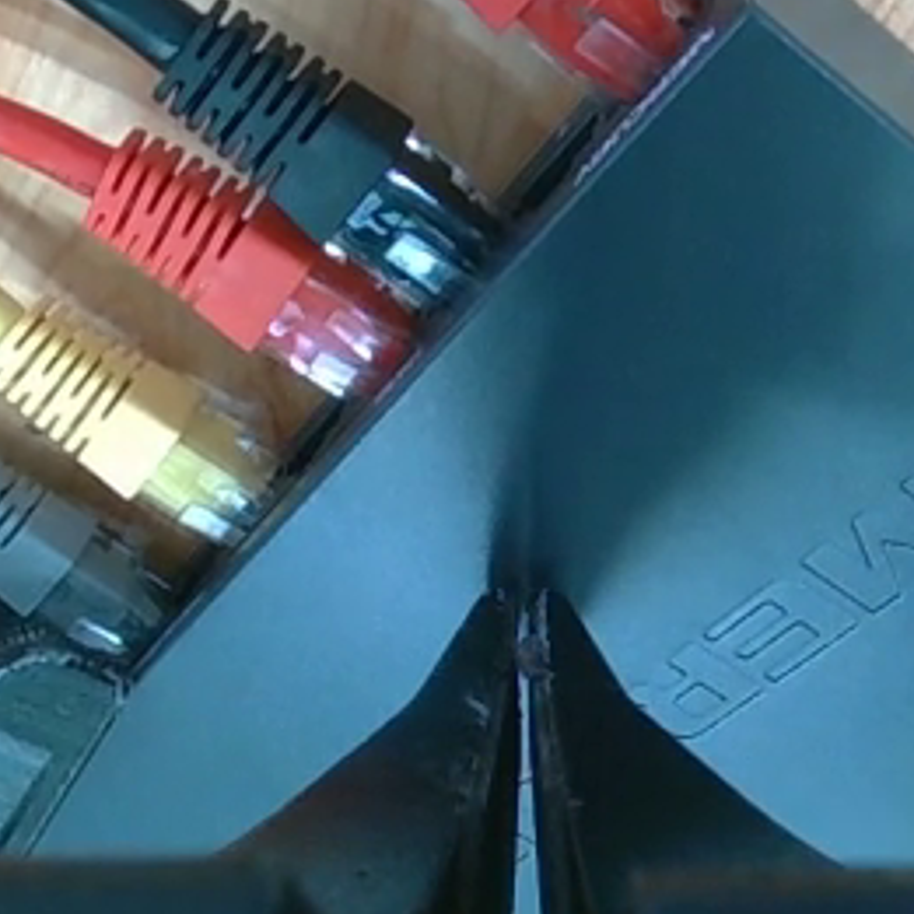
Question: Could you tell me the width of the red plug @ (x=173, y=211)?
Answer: 1.3 cm

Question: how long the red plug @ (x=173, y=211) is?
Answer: 3.4 cm

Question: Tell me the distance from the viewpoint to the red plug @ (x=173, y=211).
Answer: 13.5 cm

